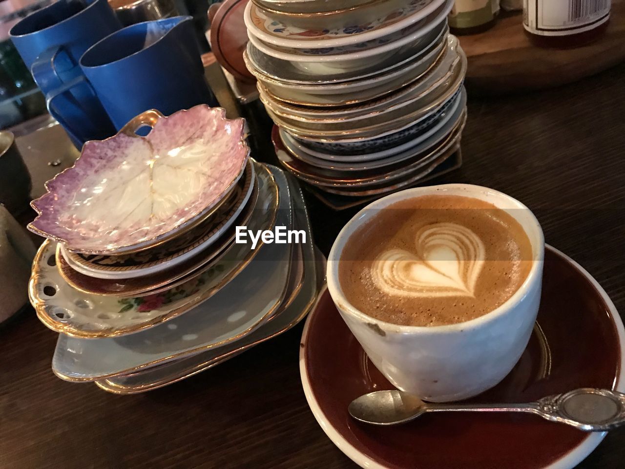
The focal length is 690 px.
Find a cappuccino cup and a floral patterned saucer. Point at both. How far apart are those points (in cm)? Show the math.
Cappuccino cup: at (439, 287), depth ≈ 32.9 cm
Floral patterned saucer: at (141, 307), depth ≈ 37.6 cm
Difference in the image plane ≈ 15.4 cm
Depth difference = 37.6 - 32.9 = 4.7 cm
Total distance = √(difference in the image plane² + depth difference²) = √(15.4² + 4.7²) = 16.1 cm
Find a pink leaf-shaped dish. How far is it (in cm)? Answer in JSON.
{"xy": [144, 181], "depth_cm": 42.1}
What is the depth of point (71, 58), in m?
0.513
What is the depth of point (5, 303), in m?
0.440
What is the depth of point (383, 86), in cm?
39.6
